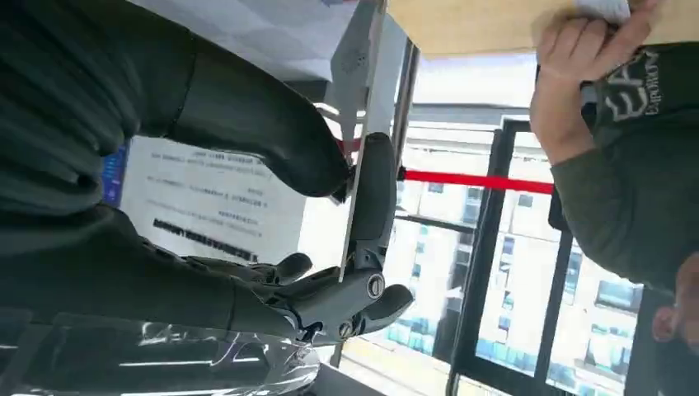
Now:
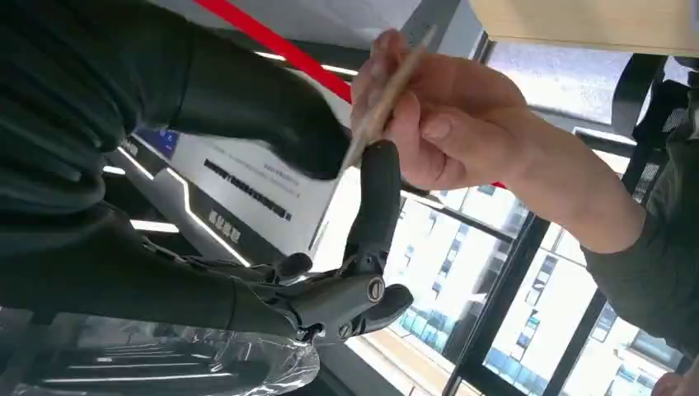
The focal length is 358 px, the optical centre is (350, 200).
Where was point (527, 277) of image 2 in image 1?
[494, 261]
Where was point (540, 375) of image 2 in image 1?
[526, 352]
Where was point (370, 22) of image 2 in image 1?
[299, 54]
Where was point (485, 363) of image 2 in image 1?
[477, 354]
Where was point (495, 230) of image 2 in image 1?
[455, 224]
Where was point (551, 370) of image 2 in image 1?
[536, 345]
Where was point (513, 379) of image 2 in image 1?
[505, 361]
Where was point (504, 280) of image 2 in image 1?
[476, 268]
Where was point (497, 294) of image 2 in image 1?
[472, 284]
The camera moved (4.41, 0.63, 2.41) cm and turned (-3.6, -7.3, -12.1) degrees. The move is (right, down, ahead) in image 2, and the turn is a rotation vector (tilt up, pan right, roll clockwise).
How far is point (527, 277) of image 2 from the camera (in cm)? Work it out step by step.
In image 1: (494, 261)
Lens distortion: small
Corrected for the turn = (494, 261) rotated by (3.6, 7.3, 12.1) degrees = (533, 276)
Disparity in x = 533 - 527 = 6 px, too small to triangulate
Estimated depth ≈ 305.0 cm
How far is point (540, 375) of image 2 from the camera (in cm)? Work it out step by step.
In image 1: (526, 352)
Lens distortion: small
Corrected for the turn = (526, 352) rotated by (3.6, 7.3, 12.1) degrees = (544, 375)
Disparity in x = 544 - 540 = 4 px, too small to triangulate
Estimated depth ≈ 287.0 cm
